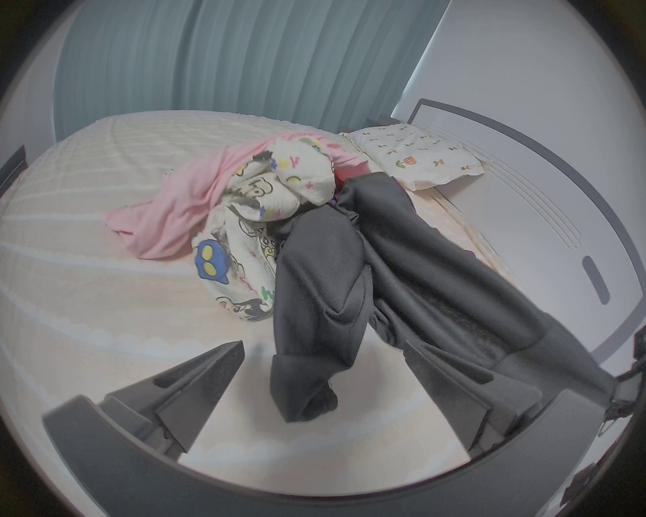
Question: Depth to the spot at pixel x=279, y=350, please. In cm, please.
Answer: 11.3 centimeters

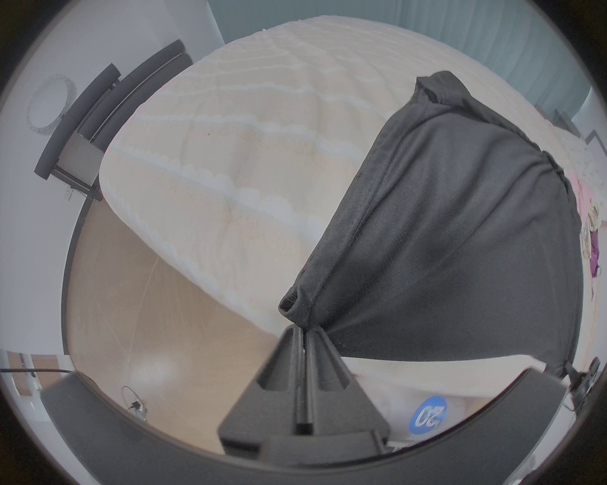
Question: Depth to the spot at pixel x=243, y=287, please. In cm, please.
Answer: 11.0 centimeters

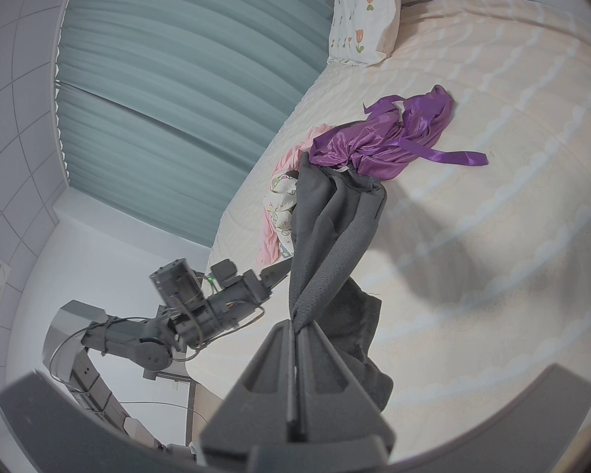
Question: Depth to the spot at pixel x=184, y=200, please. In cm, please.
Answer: 211.8 centimeters

